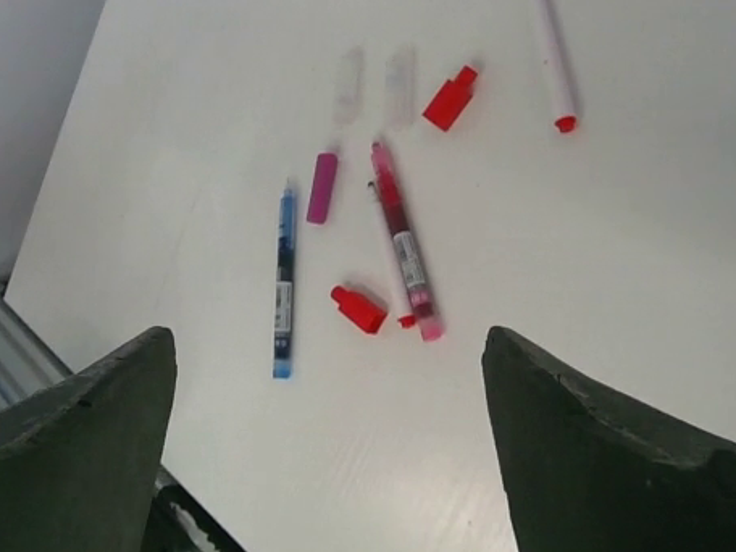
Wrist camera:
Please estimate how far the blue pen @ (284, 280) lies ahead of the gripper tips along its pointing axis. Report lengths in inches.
Estimated 6.0 in.

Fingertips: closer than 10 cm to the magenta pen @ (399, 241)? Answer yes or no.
No

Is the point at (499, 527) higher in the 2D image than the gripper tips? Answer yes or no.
No.

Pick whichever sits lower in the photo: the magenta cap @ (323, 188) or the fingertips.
In the photo, the fingertips appear lower than the magenta cap @ (323, 188).

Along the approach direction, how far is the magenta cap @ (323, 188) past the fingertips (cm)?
Looks like 19.0 cm.

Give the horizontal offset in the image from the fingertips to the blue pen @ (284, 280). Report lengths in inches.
Something like 1.1 in left.

